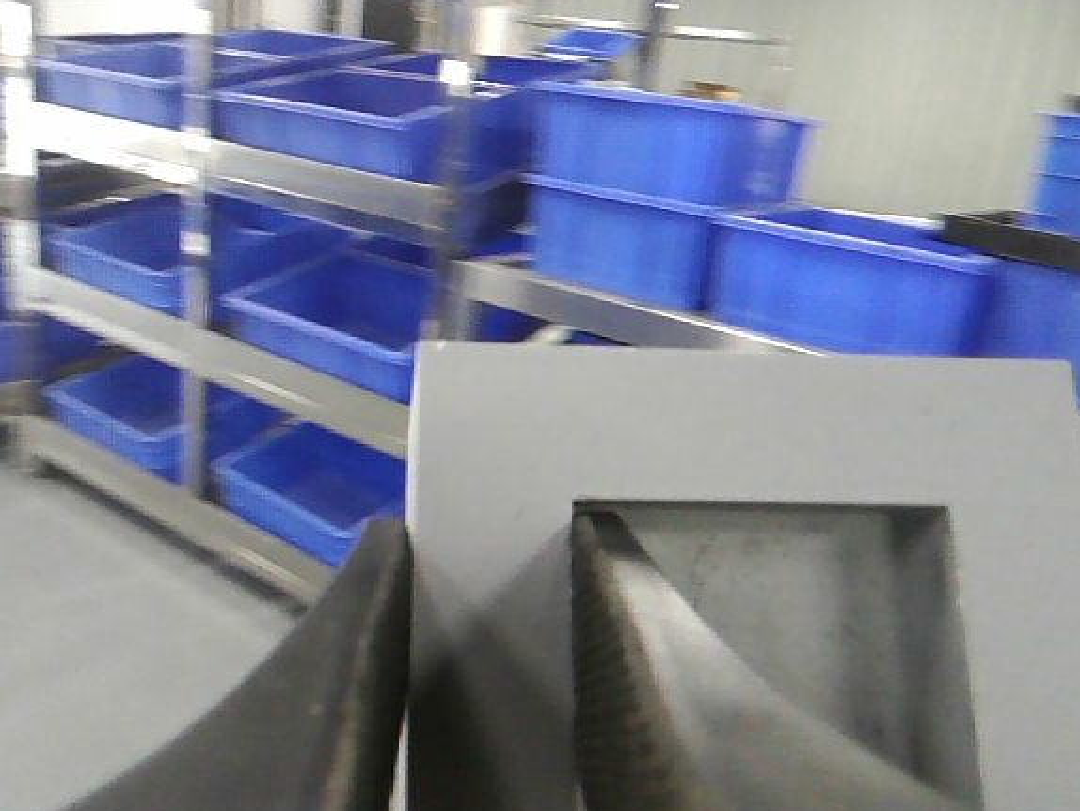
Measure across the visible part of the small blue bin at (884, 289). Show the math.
Real span: about 36.9 cm
Edges: (714, 259), (986, 307)
Span in pixels = sqrt((986 - 714)^2 + (307 - 259)^2) = 276 px
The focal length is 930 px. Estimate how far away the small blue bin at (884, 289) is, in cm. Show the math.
Distance = focal length * real span / span in pixels = 930 * 36.9 / 276 = 124.3 cm
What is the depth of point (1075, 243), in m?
1.151
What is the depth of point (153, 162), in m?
2.073
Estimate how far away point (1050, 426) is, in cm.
13.9
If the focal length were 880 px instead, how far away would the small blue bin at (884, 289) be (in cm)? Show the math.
Distance = focal length * real span / span in pixels = 880 * 36.9 / 276 = 117.7 cm
